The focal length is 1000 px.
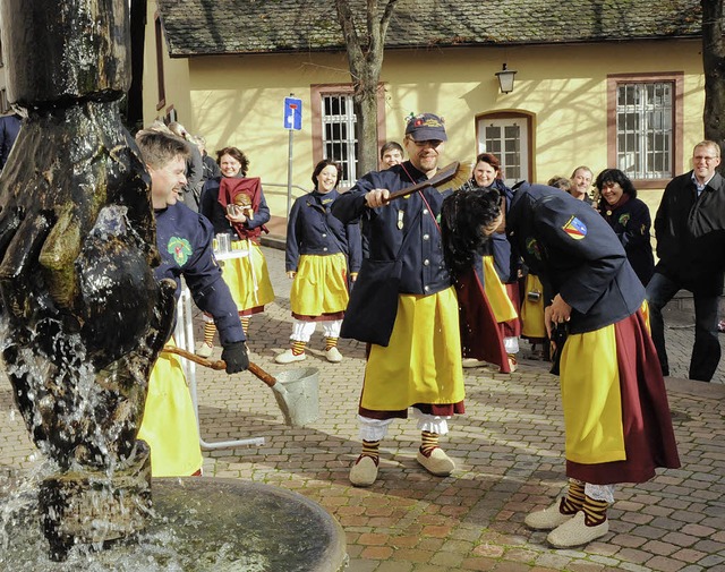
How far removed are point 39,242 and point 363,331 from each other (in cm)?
339

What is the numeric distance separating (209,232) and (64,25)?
195cm

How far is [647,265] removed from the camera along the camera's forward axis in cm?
915

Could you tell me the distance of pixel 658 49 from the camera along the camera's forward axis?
70.8ft

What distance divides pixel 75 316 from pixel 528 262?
2950mm

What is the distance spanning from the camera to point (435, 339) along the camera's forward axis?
559 centimetres

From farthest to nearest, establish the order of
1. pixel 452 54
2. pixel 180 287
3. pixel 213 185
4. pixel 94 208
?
pixel 452 54 > pixel 213 185 > pixel 180 287 > pixel 94 208

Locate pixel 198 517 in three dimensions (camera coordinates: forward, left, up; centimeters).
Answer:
(285, 47, -66)

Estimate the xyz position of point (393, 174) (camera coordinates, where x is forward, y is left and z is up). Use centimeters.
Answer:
(570, -18, 63)

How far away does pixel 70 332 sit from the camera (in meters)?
2.33

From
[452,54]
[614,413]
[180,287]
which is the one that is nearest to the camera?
[614,413]

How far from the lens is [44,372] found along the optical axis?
7.81 ft

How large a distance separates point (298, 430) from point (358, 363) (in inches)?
102

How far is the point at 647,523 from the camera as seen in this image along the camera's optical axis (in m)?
4.82

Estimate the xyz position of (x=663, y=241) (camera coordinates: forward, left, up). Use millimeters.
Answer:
(8250, -2477, 364)

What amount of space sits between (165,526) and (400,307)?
9.73 ft

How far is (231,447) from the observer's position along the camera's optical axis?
6445 mm

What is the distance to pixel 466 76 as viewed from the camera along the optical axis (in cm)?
2147

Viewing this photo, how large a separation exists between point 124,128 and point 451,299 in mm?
3384

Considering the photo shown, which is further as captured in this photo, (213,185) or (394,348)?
(213,185)

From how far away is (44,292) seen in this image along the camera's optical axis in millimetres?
2277

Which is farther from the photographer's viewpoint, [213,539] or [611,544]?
[611,544]

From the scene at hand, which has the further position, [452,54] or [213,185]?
[452,54]
